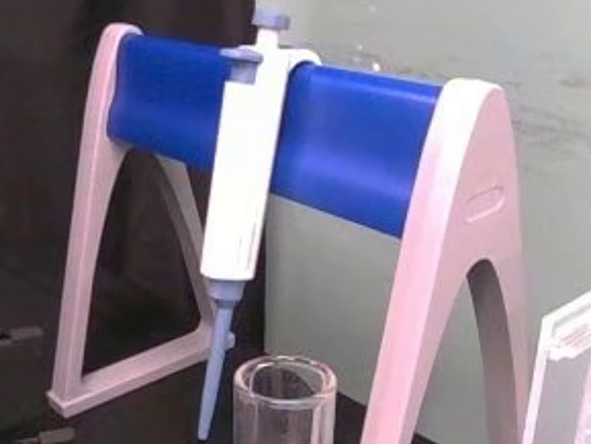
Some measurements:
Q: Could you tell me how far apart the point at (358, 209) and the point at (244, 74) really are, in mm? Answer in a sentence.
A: The point at (358, 209) and the point at (244, 74) sit about 87 millimetres from each other.
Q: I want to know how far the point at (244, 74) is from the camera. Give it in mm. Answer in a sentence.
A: The estimated depth of the point at (244, 74) from the camera is 400 millimetres.
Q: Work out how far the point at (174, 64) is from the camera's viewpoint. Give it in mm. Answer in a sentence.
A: The point at (174, 64) lies at roughly 488 millimetres from the camera.
